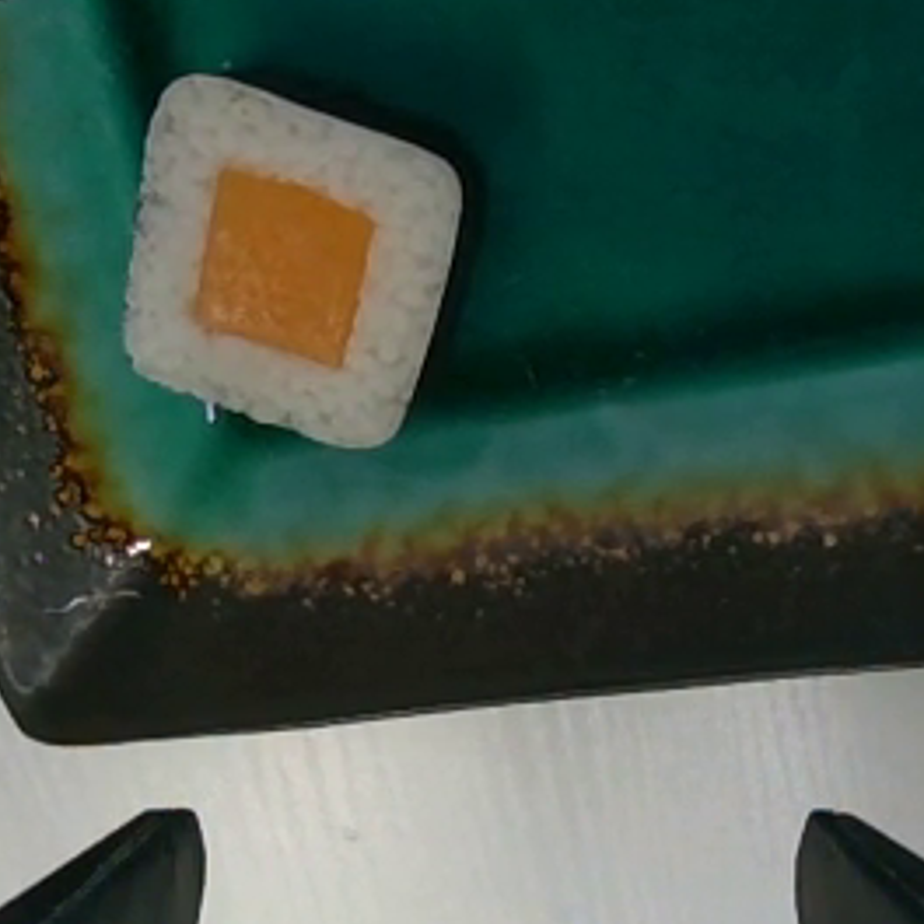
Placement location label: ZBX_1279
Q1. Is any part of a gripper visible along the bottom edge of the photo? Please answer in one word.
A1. Yes

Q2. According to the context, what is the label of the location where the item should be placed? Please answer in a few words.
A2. ZBX_1279

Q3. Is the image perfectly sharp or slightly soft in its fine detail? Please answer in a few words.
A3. Slightly soft

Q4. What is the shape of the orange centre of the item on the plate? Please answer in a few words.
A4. Roughly square

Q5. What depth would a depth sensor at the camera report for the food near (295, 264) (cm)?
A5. 17.2

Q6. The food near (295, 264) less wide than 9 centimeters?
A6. Yes

